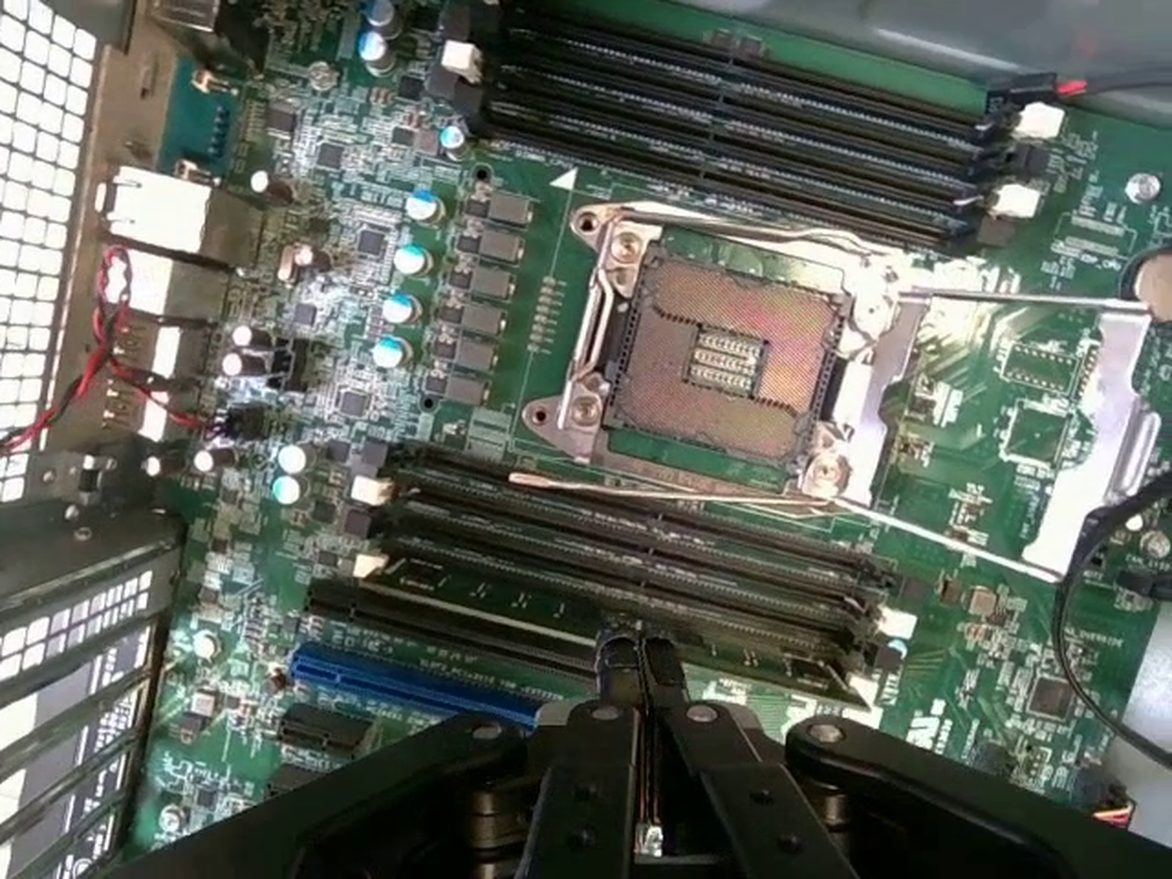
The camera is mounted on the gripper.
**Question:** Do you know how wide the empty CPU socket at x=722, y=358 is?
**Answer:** about 5.8cm

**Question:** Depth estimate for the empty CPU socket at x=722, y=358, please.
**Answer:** about 20.2cm

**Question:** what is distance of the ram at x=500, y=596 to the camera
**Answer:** about 19.5cm

